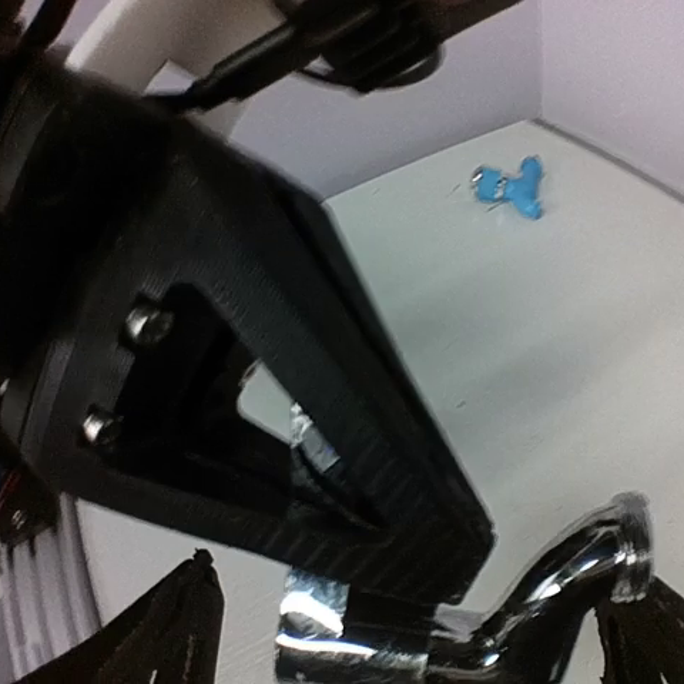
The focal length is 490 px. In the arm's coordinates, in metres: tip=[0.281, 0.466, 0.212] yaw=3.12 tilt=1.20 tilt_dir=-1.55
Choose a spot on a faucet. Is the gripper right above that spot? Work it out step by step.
Faucet: pixel (344, 634)
Spot straight below the gripper: (415, 588)
Gap right in the picture ≈ -0.010 m
Gap up in the picture ≈ -0.012 m
Picture right, in the arm's axes = (cos(yaw), sin(yaw)) = (cos(3.12), sin(3.12)) = (-1.000, 0.022)
Picture up, in the arm's axes = (-sin(yaw), cos(yaw)) = (-0.022, -1.000)
Move = gap right * picture right + gap up * picture up = -0.010 * (-1.000, 0.022) + (-0.012) * (-0.022, -1.000) = (0.010, 0.012) m
Goal = tip + move = (0.281, 0.466) + (0.010, 0.012) = (0.291, 0.478) m
Distance to move = sqrt(0.010^2 + 0.012^2) = 0.016 m
Lined up (within 0.02 m)? 0.016 < 0.02, so yes
